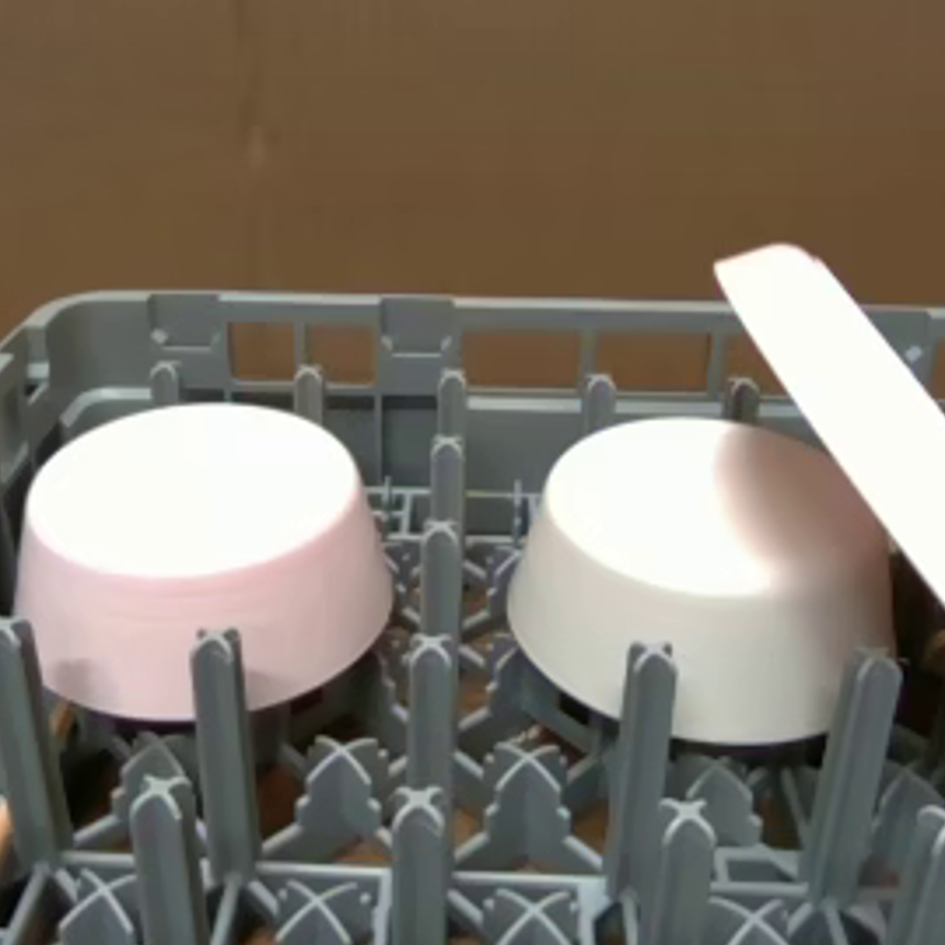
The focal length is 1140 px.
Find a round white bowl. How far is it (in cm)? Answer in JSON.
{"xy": [708, 554], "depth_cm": 30.8}
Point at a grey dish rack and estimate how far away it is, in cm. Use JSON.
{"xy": [687, 894], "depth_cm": 23.2}
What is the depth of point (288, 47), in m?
0.580
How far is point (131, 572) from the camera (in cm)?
30.6
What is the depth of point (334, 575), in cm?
33.2
